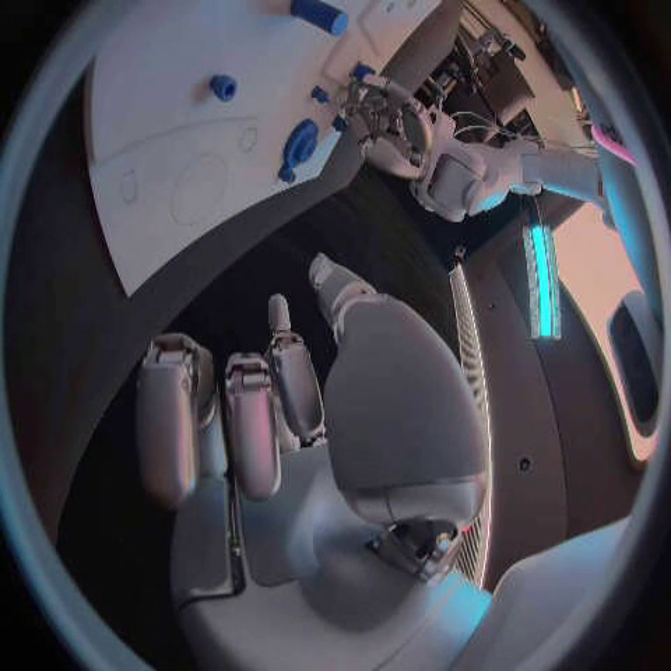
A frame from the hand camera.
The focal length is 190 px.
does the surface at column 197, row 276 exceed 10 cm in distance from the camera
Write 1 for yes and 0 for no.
1
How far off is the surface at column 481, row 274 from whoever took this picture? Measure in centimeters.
193.3
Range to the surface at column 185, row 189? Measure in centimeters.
11.4
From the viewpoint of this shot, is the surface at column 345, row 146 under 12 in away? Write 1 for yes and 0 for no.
0
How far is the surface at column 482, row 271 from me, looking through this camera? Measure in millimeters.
1924
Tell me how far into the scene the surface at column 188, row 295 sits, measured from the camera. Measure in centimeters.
23.7
